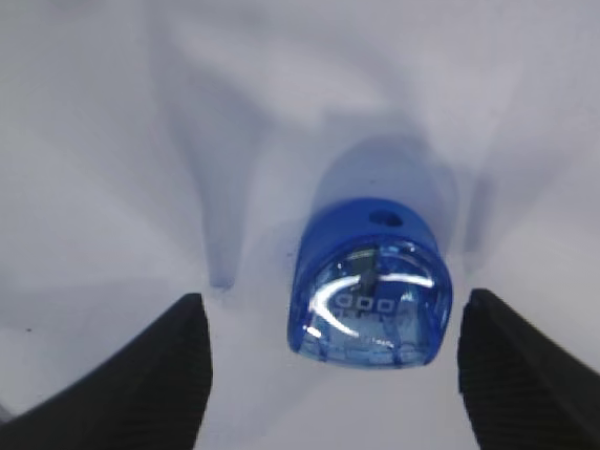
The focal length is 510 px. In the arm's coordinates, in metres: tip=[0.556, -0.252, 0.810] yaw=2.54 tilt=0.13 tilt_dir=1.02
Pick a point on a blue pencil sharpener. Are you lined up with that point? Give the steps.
Blue pencil sharpener: at (371, 294)
Where the gripper would land: (333, 306)
Gap right in the image ≈ 0.009 m
Gap up in the image ≈ 0.007 m
Image right, in the arm's axes = (cos(yaw), sin(yaw)) = (cos(2.54), sin(2.54)) = (-0.824, 0.566)
Image up, in the arm's axes = (-sin(yaw), cos(yaw)) = (-0.566, -0.824)
Move = gap right × image right + gap up × image up = 0.009 × (-0.824, 0.566) + 0.007 × (-0.566, -0.824) = (-0.011, -0.001) m
Target = tip + move = (0.556, -0.252) + (-0.011, -0.001) = (0.545, -0.253) m
Length of the move = √((-0.011)² + (-0.001)²) = 0.011 m
Lined up (within 0.02 m)? 0.011 < 0.02, so yes
